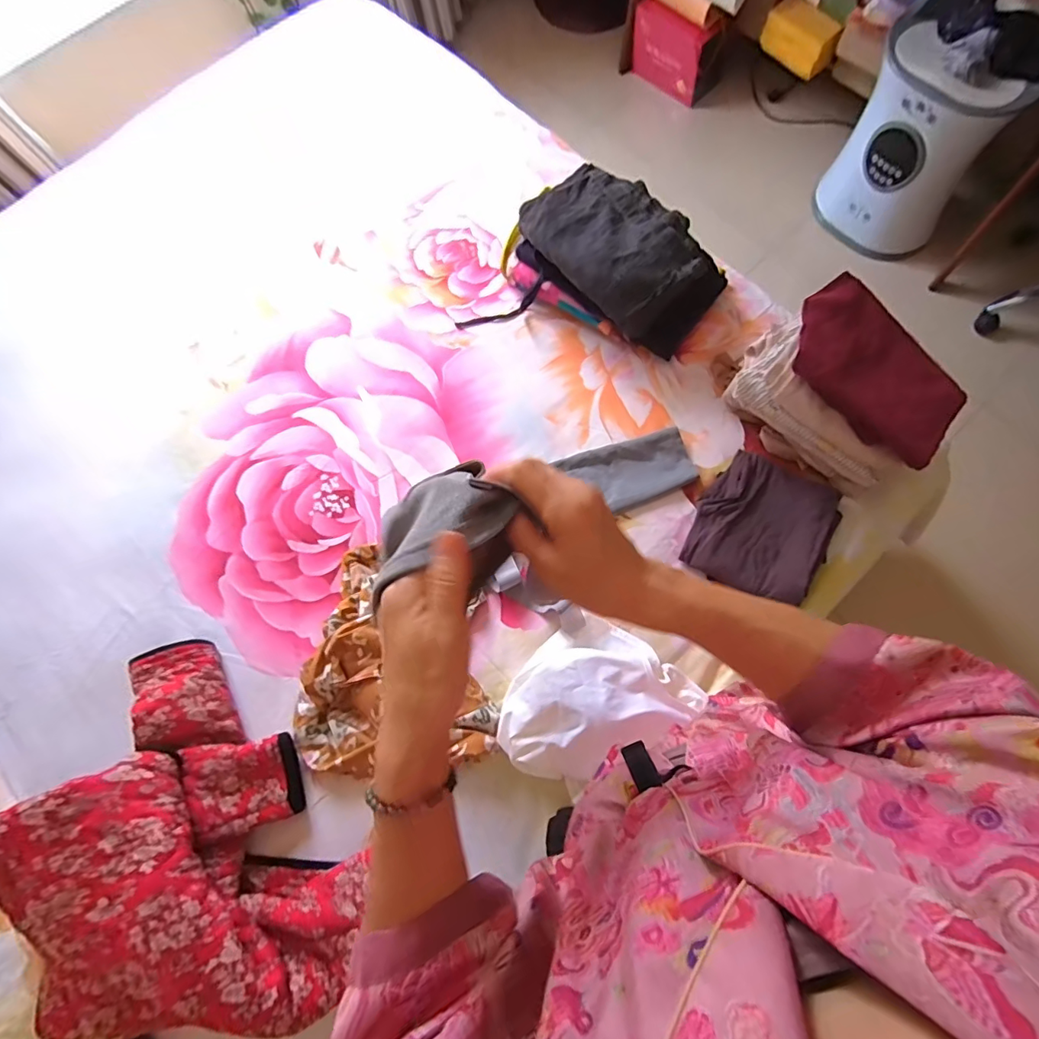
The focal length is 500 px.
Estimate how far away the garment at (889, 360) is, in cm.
72.0
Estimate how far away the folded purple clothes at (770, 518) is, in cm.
80.7
